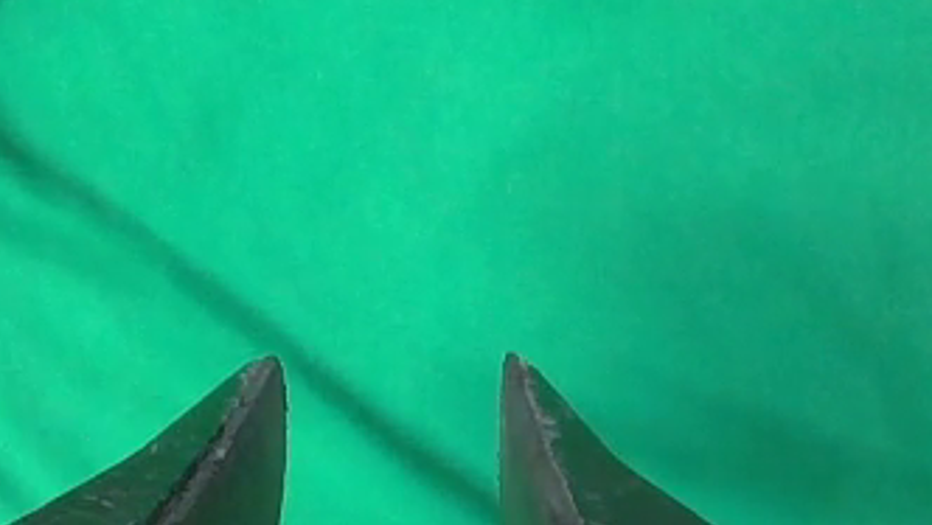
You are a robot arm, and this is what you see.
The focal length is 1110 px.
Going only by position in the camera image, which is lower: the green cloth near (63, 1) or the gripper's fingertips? the gripper's fingertips
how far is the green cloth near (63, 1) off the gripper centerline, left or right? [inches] left by 2.9 in
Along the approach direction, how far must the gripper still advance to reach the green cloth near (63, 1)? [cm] ~10.9 cm
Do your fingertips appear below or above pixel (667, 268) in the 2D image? below
